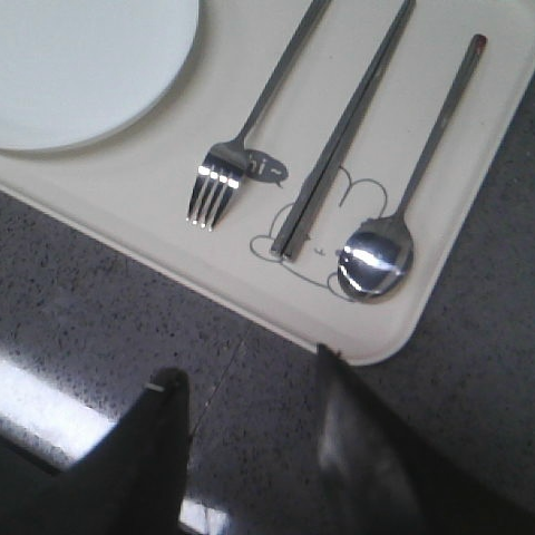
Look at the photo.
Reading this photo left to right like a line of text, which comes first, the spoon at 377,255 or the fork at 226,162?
the fork
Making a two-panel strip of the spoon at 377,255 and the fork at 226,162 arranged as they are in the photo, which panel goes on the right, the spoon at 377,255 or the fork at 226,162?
the spoon
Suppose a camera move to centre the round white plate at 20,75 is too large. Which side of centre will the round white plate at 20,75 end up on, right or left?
right
